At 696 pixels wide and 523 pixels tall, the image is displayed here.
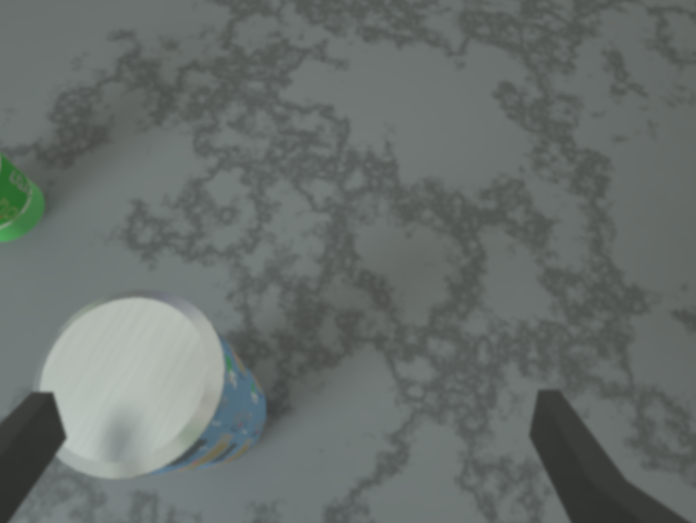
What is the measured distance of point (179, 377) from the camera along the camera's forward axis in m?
0.14

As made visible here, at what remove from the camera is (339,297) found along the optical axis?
0.29 meters

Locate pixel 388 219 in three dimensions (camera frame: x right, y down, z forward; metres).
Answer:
(0.025, -0.027, 0.309)

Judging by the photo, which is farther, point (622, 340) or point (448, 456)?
point (622, 340)

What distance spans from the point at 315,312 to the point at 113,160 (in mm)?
163

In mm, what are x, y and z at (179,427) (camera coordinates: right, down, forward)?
(-45, 45, 132)

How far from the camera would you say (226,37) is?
0.35 m

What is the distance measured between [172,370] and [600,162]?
31.2cm

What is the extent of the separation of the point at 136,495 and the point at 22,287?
13.4 cm

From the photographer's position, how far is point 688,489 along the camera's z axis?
26.0 centimetres

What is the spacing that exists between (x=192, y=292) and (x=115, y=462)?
163 millimetres

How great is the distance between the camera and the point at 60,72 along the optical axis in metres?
0.34

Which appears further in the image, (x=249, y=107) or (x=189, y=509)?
(x=249, y=107)

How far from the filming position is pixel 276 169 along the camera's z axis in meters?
0.32

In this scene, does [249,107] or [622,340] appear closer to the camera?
[622,340]

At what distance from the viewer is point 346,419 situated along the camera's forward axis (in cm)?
26.3

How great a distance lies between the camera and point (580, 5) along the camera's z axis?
388 millimetres

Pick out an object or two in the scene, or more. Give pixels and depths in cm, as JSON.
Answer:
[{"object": "can", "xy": [149, 389], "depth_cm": 13.5}]
